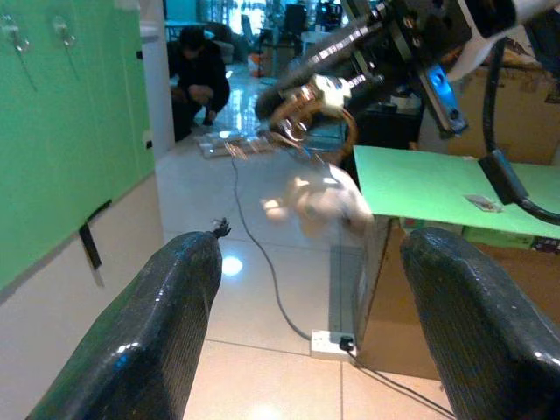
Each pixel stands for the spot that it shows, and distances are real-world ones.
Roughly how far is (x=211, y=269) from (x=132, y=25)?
74.8cm

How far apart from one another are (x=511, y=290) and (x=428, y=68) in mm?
133

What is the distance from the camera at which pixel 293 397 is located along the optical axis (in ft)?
2.983

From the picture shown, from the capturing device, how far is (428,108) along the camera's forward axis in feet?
0.579

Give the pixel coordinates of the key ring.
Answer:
(315, 110)

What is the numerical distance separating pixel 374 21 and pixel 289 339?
996mm

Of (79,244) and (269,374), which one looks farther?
(269,374)

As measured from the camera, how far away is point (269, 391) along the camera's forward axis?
915 millimetres

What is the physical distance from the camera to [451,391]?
75 millimetres

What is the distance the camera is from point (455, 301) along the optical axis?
0.240 feet

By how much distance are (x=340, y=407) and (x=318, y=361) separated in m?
0.131

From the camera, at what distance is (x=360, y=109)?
165mm

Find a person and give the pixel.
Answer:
[199,74]

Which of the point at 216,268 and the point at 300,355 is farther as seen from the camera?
the point at 300,355

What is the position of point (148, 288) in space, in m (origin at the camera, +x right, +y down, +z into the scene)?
(-0.026, 0.015, 0.068)

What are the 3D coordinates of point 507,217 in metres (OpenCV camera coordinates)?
(0.459, 0.010, 0.714)

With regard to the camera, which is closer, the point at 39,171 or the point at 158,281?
the point at 158,281

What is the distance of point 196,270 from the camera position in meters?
0.080

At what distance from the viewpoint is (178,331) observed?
0.222ft

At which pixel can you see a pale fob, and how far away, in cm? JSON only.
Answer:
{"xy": [320, 201], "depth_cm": 15.6}
